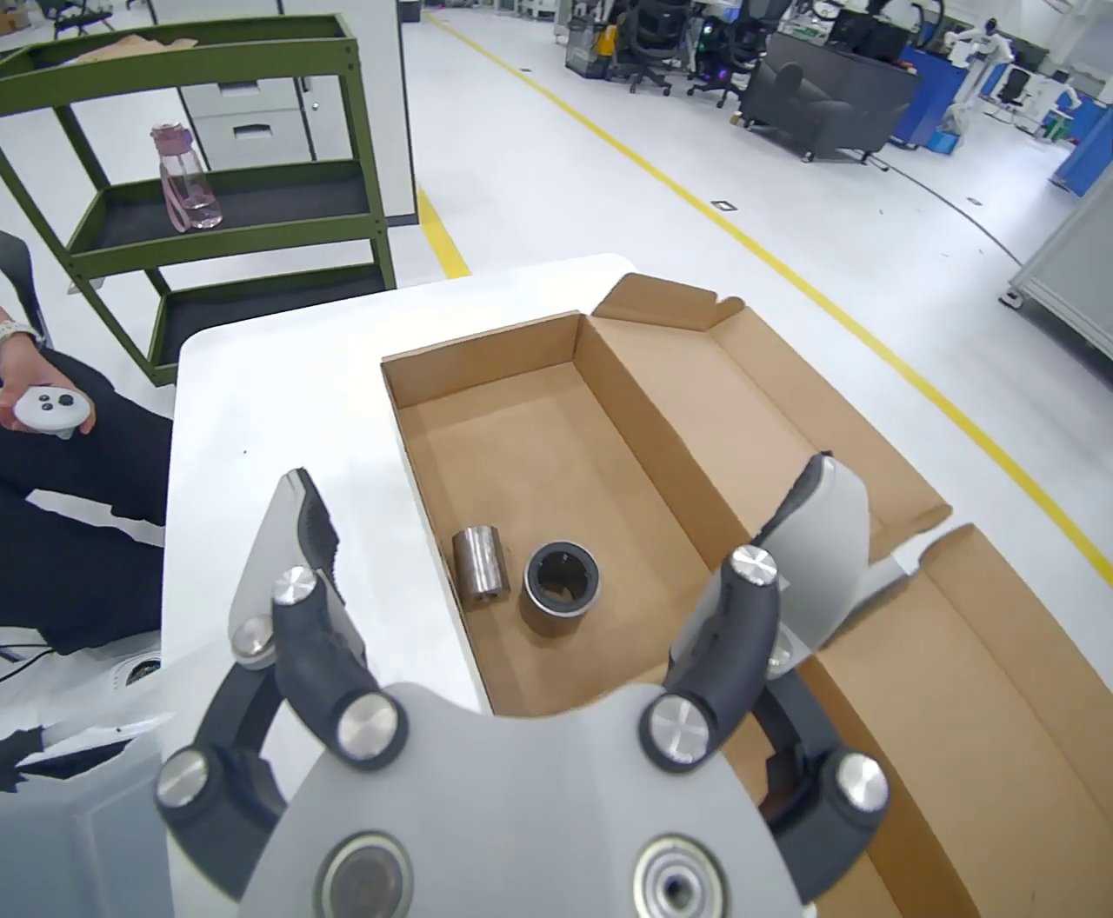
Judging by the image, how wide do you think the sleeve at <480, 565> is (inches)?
1.4 inches
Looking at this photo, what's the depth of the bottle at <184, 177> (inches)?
33.6 inches
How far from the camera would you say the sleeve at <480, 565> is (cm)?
30.4 centimetres
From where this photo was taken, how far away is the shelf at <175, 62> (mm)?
598 millimetres
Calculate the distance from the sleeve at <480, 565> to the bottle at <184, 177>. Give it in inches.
44.7 inches
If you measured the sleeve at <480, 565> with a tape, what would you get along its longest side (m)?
0.056 metres
